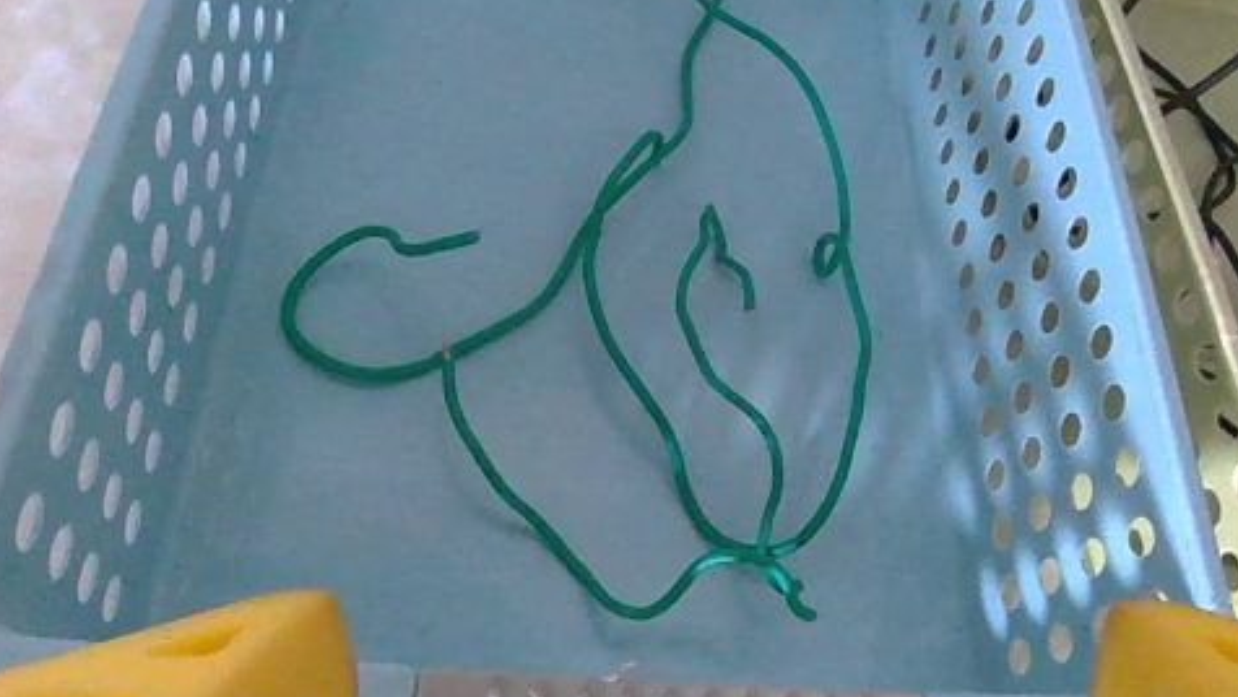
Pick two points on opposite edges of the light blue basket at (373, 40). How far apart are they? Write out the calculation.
Physical size ≈ 21.0 cm
Edges: (75, 181), (1131, 218)
Size in the image = sqrt((1131 - 75)^2 + (218 - 181)^2) = 1057 px
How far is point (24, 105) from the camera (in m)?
0.259
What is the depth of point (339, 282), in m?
0.257
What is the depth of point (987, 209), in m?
0.291
